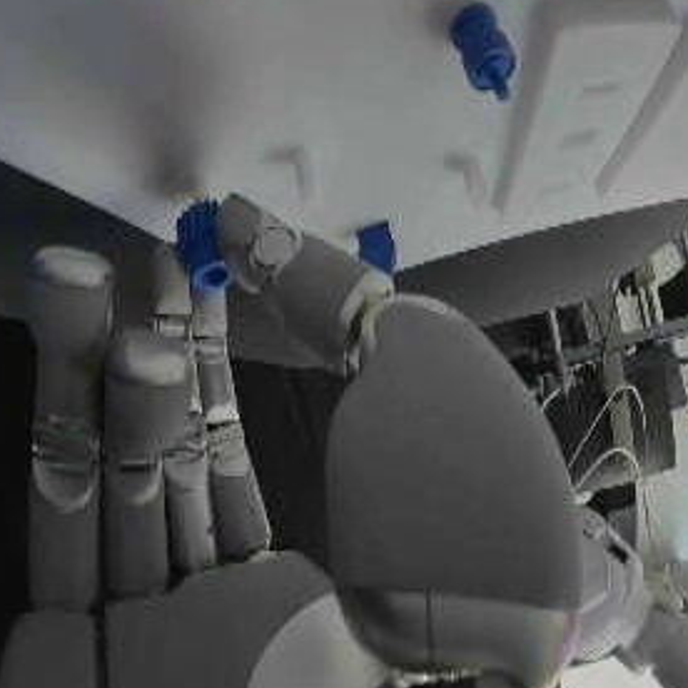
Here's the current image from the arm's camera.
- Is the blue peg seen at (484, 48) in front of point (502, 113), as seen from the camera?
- yes
